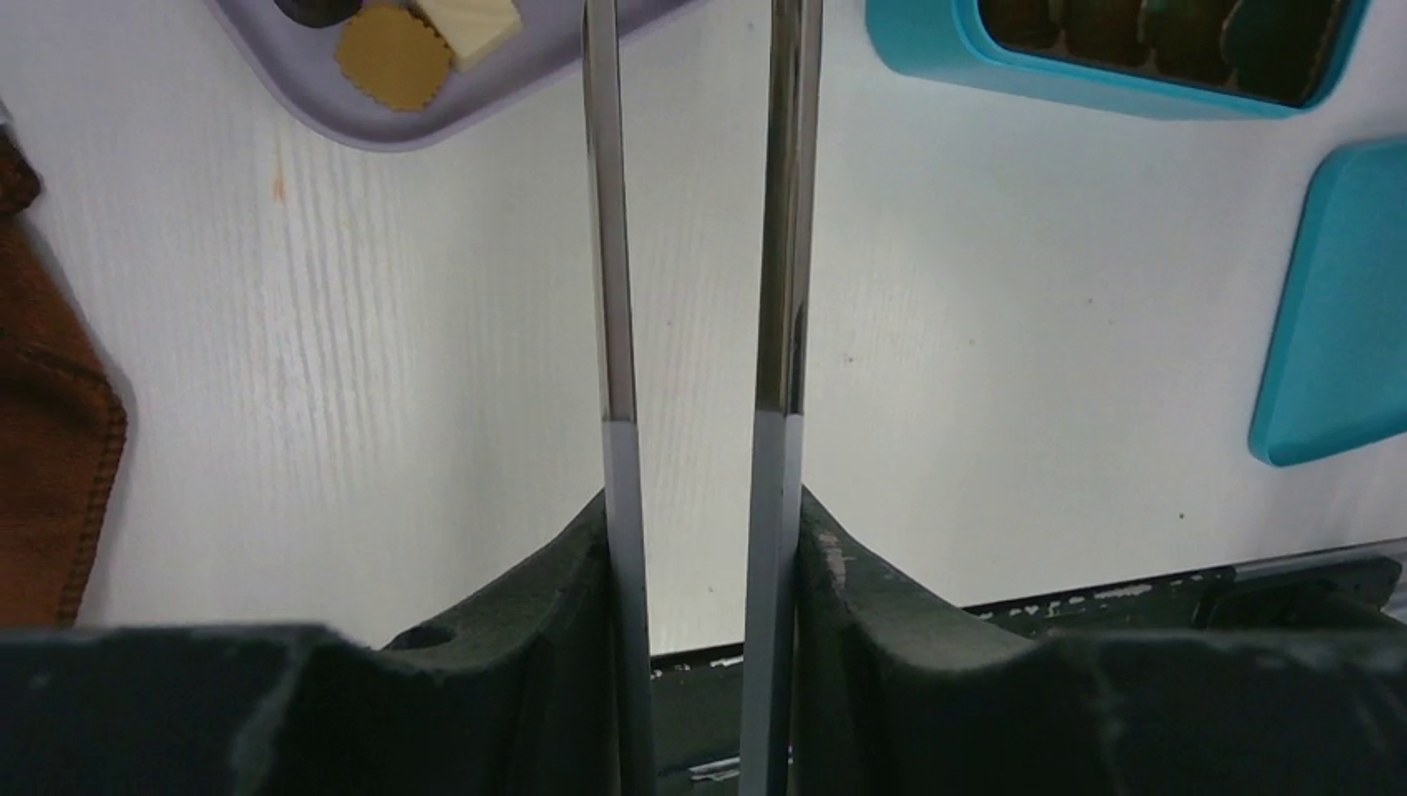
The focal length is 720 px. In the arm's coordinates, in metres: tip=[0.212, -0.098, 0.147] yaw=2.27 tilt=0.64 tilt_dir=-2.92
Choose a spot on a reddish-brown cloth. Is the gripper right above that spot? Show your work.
Reddish-brown cloth: pixel (60, 407)
Where the gripper would land: (588, 340)
Error right in the picture ≈ -0.161 m
Error up in the picture ≈ -0.004 m
Picture right, in the arm's axes = (cos(yaw), sin(yaw)) = (cos(2.27), sin(2.27)) = (-0.644, 0.765)
Picture up, in the arm's axes = (-sin(yaw), cos(yaw)) = (-0.765, -0.644)
Move = error right × picture right + error up × picture up = -0.161 × (-0.644, 0.765) + (-0.004) × (-0.765, -0.644) = (0.107, -0.121) m
Target = tip + move = (0.212, -0.098) + (0.107, -0.121) = (0.319, -0.219) m
Distance to move = √(0.107² + (-0.121)²) = 0.162 m
Lined up (within 0.02 m)? 0.162 ≥ 0.02, so no
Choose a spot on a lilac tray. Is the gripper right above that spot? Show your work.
Lilac tray: pixel (286, 48)
Where the gripper would land: (588, 340)
Error right in the picture ≈ -0.084 m
Error up in the picture ≈ 0.097 m
Picture right, in the arm's axes = (cos(yaw), sin(yaw)) = (cos(2.27), sin(2.27)) = (-0.644, 0.765)
Picture up, in the arm's axes = (-sin(yaw), cos(yaw)) = (-0.765, -0.644)
Move = error right × picture right + error up × picture up = -0.084 × (-0.644, 0.765) + 0.097 × (-0.765, -0.644) = (-0.020, -0.127) m
Target = tip + move = (0.212, -0.098) + (-0.020, -0.127) = (0.192, -0.225) m
Distance to move = √((-0.020)² + (-0.127)²) = 0.129 m
Lined up (within 0.02 m)? 0.129 ≥ 0.02, so no
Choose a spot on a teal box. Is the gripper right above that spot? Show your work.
Teal box: pixel (929, 37)
Where the gripper would land: (588, 340)
Error right in the picture ≈ 0.114 m
Error up in the picture ≈ 0.104 m
Picture right, in the arm's axes = (cos(yaw), sin(yaw)) = (cos(2.27), sin(2.27)) = (-0.644, 0.765)
Picture up, in the arm's axes = (-sin(yaw), cos(yaw)) = (-0.765, -0.644)
Move = error right × picture right + error up × picture up = 0.114 × (-0.644, 0.765) + 0.104 × (-0.765, -0.644) = (-0.153, 0.020) m
Target = tip + move = (0.212, -0.098) + (-0.153, 0.020) = (0.059, -0.078) m
Distance to move = √((-0.153)² + 0.020²) = 0.154 m
Lined up (within 0.02 m)? 0.154 ≥ 0.02, so no
